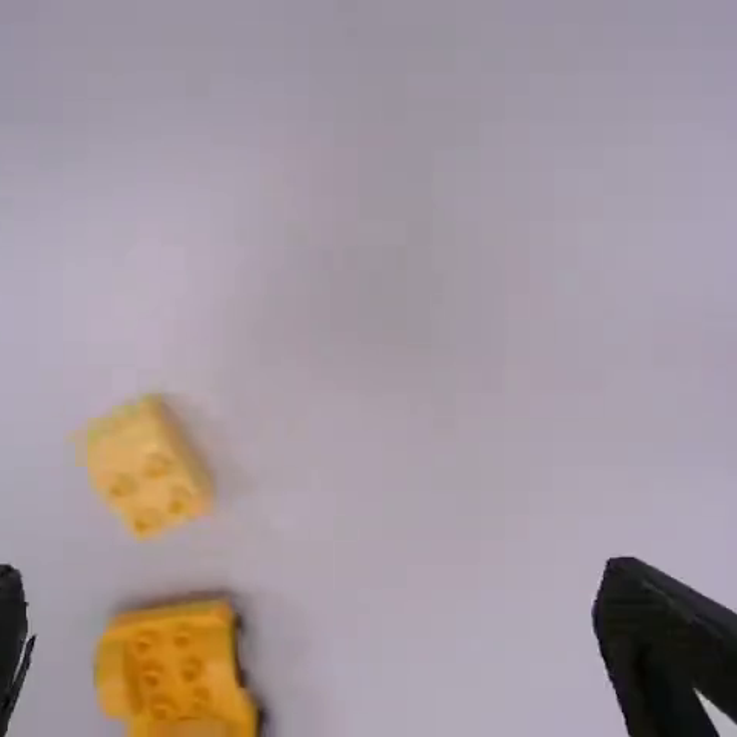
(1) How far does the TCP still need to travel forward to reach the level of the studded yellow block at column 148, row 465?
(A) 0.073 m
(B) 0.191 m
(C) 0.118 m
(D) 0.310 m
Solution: C
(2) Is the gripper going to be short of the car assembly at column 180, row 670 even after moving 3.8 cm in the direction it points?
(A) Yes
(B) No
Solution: A
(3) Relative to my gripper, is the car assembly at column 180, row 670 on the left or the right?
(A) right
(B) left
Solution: B
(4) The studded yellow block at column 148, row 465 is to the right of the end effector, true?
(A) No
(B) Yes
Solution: A
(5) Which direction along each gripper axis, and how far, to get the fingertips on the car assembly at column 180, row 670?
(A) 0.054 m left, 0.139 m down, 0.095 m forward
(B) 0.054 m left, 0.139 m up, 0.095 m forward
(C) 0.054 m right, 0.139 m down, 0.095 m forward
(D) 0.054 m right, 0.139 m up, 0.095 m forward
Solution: A
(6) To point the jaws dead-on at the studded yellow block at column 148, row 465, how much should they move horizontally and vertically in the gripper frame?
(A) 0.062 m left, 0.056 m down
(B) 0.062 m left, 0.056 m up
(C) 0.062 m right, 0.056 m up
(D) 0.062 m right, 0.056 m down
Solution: A
